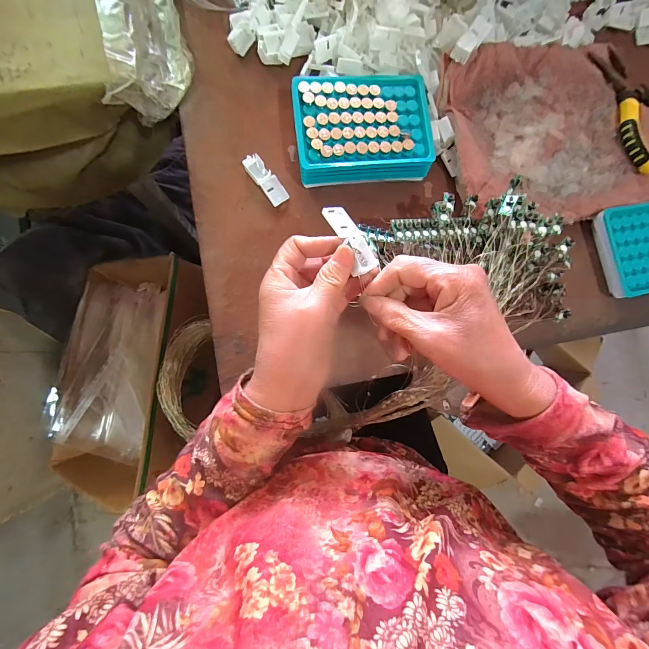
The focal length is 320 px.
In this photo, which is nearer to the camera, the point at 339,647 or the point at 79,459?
the point at 339,647

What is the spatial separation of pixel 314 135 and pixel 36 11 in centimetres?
28.9

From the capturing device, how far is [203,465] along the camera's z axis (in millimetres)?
236

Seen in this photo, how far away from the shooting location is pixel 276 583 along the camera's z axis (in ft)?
0.564

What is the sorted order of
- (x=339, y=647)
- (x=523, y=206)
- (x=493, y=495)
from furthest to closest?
(x=493, y=495) > (x=523, y=206) > (x=339, y=647)

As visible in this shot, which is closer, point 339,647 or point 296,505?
point 339,647

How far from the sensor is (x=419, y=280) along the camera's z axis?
0.209m

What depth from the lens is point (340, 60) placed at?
1.077 feet

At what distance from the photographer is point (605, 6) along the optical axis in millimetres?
385

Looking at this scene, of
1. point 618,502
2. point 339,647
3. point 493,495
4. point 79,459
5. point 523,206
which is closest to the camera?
point 339,647

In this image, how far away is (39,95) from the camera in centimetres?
29.4

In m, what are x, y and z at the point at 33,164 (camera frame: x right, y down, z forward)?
(-0.362, -0.199, 0.398)

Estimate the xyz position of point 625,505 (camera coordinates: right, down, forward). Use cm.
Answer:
(20.3, 12.2, 21.6)

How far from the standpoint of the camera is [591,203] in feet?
1.126

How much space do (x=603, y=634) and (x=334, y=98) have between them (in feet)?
1.421

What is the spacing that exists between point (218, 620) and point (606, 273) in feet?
1.495

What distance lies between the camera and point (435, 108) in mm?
341

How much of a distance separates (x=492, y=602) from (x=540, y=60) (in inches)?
19.68

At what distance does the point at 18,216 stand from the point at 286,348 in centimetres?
115.4

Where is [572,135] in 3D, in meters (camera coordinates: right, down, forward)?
(0.276, -0.211, 0.356)

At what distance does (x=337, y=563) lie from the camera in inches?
7.33

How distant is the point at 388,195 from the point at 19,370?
752 millimetres

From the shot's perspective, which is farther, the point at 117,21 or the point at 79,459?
the point at 79,459
